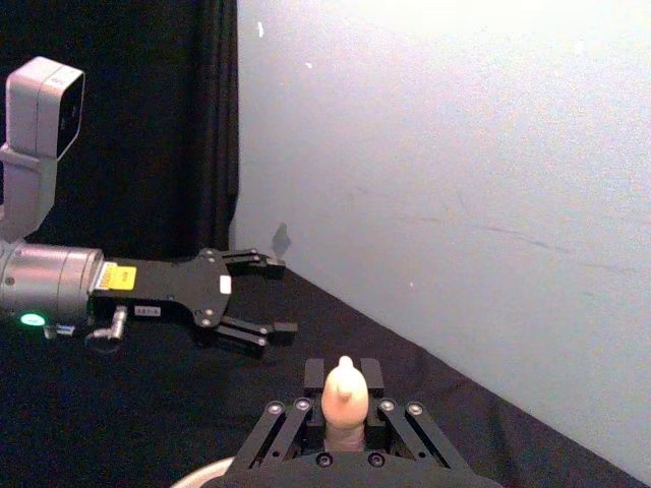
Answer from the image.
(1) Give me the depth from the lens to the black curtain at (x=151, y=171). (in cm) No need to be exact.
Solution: 88cm.
